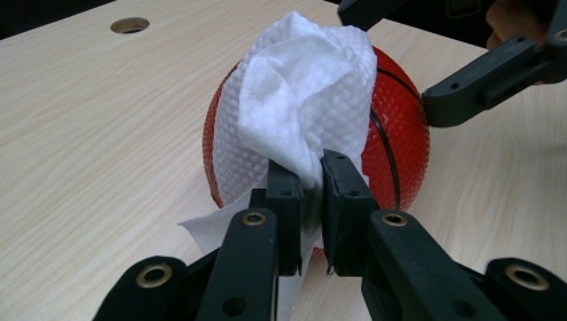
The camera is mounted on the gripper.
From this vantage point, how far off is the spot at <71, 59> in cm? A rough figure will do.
33 cm
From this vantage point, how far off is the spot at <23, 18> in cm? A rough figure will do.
83 cm
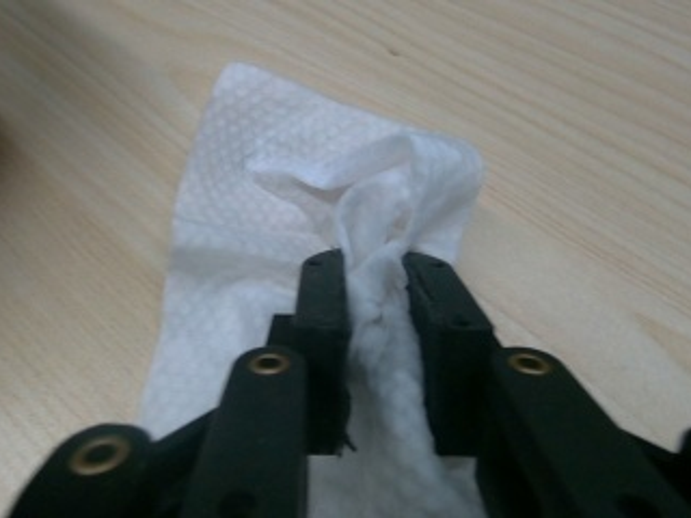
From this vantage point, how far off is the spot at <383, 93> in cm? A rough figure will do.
16 cm
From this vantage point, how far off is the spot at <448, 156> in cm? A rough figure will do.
10 cm
